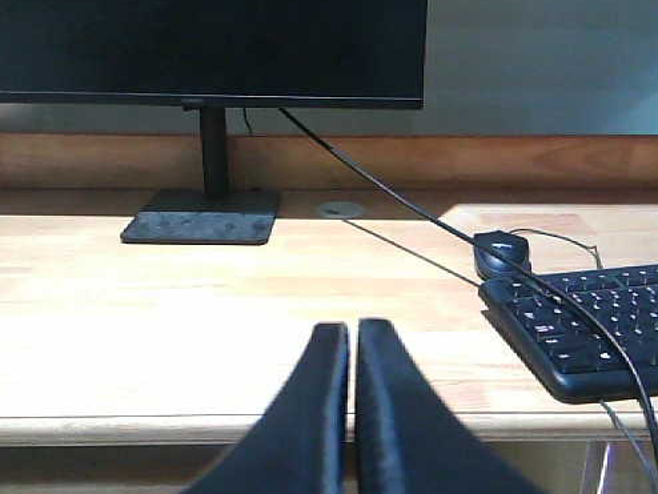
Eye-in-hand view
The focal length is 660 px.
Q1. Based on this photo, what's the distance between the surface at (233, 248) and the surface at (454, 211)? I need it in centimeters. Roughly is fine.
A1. 30

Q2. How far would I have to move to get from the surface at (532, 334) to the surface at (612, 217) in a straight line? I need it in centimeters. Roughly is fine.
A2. 39

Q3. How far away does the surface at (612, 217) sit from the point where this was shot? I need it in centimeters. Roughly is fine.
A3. 86

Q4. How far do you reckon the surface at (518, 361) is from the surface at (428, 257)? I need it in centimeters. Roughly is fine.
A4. 21

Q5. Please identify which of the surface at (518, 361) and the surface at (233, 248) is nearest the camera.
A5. surface at (518, 361)

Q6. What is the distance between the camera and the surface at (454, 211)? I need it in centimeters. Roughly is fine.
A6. 88

